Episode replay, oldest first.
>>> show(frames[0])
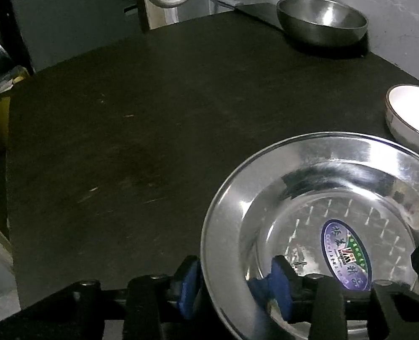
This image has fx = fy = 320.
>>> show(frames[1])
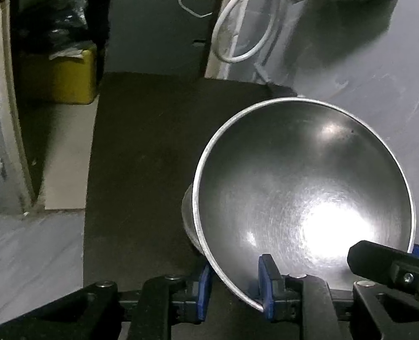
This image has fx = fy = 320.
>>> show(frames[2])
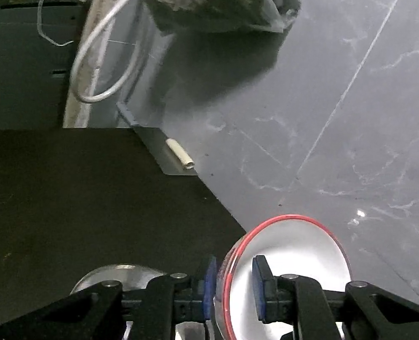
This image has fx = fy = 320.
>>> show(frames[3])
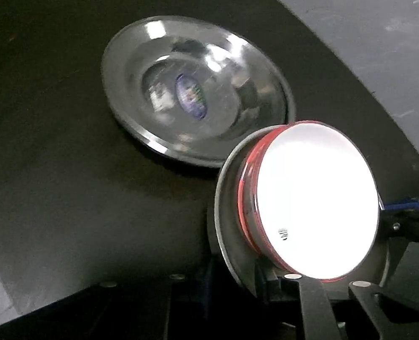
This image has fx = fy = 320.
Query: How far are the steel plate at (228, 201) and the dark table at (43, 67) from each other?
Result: Around 0.207 metres, point to point.
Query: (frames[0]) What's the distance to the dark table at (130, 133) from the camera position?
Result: Approximately 0.289 metres.
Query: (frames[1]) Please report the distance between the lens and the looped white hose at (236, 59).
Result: Maybe 0.889 metres.
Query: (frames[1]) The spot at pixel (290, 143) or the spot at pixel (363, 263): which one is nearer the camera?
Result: The spot at pixel (363, 263) is closer to the camera.
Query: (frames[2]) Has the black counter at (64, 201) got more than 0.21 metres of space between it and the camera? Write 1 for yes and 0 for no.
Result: 1
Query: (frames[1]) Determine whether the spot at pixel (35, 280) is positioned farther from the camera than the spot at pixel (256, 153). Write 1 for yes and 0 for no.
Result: 1
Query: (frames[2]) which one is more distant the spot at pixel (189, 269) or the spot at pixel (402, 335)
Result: The spot at pixel (189, 269) is further.
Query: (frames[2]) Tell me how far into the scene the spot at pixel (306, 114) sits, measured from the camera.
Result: The camera is 0.461 metres from the spot at pixel (306, 114).
